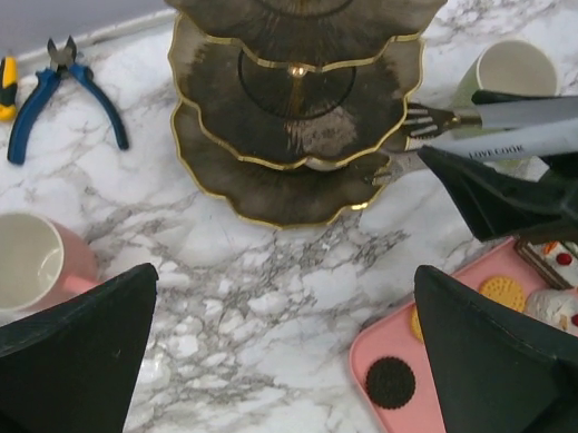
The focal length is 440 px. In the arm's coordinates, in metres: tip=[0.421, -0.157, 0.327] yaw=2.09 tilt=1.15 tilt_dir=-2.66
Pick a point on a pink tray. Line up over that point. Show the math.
Pink tray: at (413, 425)
Where the gripper would land: (275, 319)
Error right in the picture ≈ 0.136 m
Error up in the picture ≈ -0.102 m
Picture right, in the arm's axes = (cos(yaw), sin(yaw)) = (cos(2.09), sin(2.09)) = (-0.496, 0.868)
Picture up, in the arm's axes = (-sin(yaw), cos(yaw)) = (-0.868, -0.496)
Move = error right × picture right + error up × picture up = 0.136 × (-0.496, 0.868) + (-0.102) × (-0.868, -0.496) = (0.021, 0.169) m
Target = tip + move = (0.421, -0.157) + (0.021, 0.169) = (0.442, 0.012) m
Length of the move = √(0.021² + 0.169²) = 0.170 m
Lined up to begin with (within 0.02 m)? 0.170 ≥ 0.02, so no
